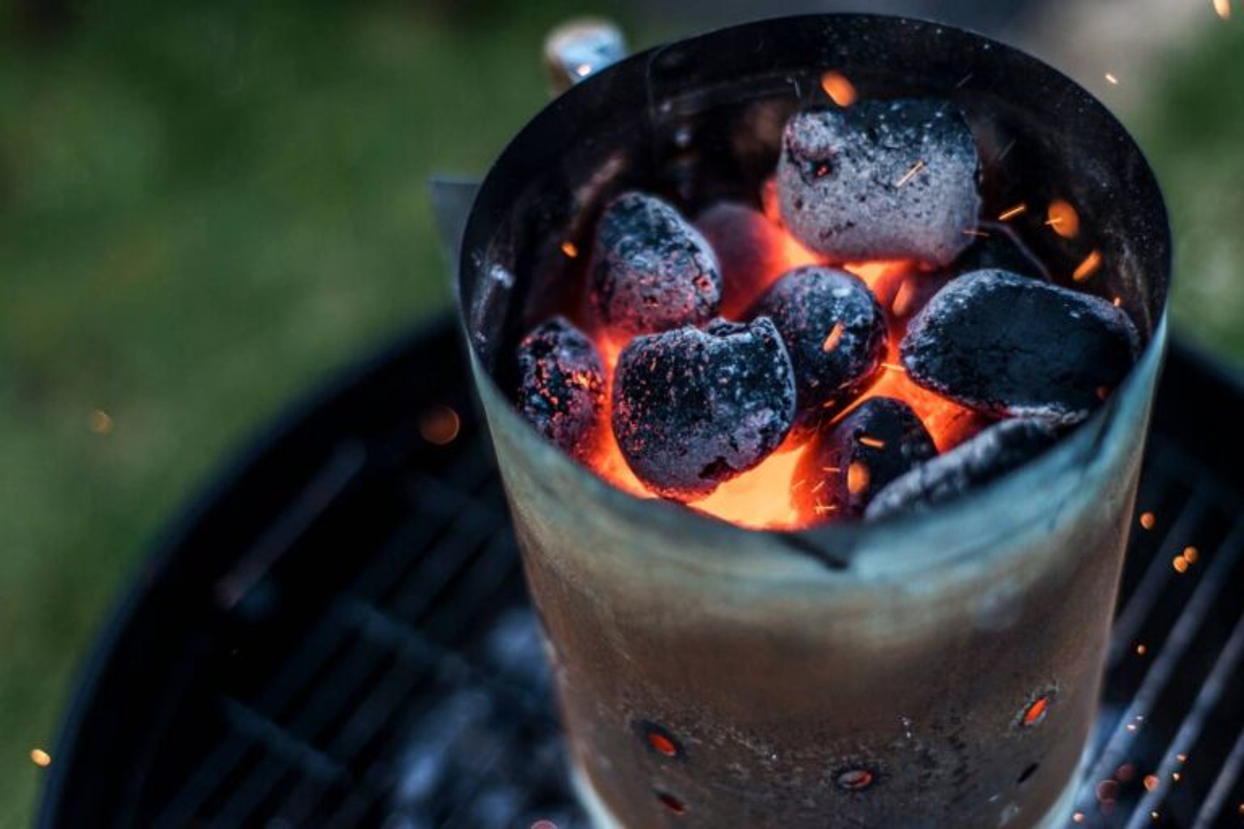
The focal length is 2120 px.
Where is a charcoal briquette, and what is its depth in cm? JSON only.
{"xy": [1019, 347], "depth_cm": 54.9}
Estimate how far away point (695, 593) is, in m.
0.518
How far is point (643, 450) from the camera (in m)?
0.561
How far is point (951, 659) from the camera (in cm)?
54.1
